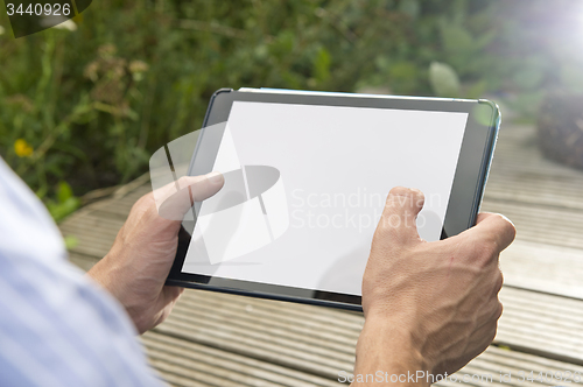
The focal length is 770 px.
depth from camera for the tablet computer at (x=323, y=187)
Answer in a sentence. Answer: That's 21.4 inches.
Okay, and how long is the tablet computer at (x=323, y=187)? Answer in a sentence. Answer: It's 9.3 inches long.
